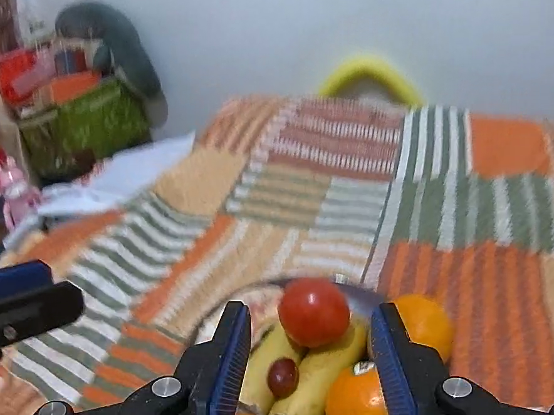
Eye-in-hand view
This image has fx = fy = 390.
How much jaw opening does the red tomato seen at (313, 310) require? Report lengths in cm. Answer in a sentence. The width of the red tomato seen at (313, 310) is 4.6 cm.
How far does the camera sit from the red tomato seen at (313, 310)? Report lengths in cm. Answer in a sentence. Relative to the camera, the red tomato seen at (313, 310) sits at a depth of 24.7 cm.
